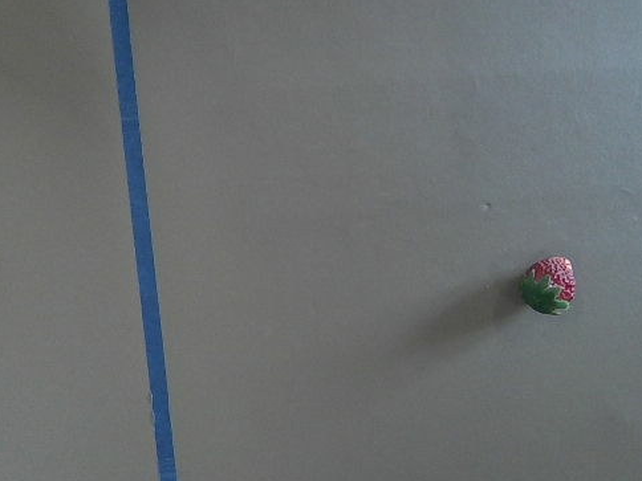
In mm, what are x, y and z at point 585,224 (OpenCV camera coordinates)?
(164, -10, 387)

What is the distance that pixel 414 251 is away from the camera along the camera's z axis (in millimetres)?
370

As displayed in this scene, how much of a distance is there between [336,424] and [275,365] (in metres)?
0.053

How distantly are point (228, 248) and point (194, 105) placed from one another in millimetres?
82

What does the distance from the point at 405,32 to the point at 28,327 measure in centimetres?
27.0

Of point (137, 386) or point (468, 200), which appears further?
point (468, 200)

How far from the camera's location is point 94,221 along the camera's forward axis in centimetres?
33.9

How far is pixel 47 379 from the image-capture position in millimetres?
339

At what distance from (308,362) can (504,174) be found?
0.537 ft

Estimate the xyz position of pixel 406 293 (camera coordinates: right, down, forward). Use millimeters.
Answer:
(51, 32, 370)

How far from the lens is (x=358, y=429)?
0.371 m

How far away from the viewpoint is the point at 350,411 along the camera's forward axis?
369 mm

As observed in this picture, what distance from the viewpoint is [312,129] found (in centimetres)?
35.5

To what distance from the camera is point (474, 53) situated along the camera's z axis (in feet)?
1.209

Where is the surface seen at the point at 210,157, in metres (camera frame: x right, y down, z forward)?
(-0.062, -0.047, 0.347)

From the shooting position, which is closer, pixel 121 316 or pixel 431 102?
pixel 121 316

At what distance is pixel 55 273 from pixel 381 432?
21.1cm

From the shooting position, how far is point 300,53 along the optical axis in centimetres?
35.2

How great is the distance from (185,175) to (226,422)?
0.474 feet

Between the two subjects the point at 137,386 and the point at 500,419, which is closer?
the point at 137,386

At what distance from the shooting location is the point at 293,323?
36.0cm
